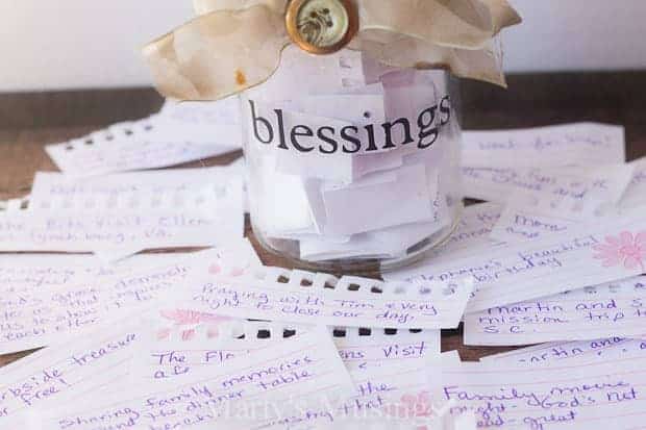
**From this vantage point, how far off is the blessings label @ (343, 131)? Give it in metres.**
~0.579 metres

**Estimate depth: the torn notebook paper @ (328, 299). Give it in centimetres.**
~60.2 centimetres

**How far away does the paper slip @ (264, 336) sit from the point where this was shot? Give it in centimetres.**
~59.1 centimetres

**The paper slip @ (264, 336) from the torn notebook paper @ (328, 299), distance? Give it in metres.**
~0.034 metres

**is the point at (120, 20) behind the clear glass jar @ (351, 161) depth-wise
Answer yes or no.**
yes

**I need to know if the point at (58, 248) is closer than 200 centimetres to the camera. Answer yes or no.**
yes

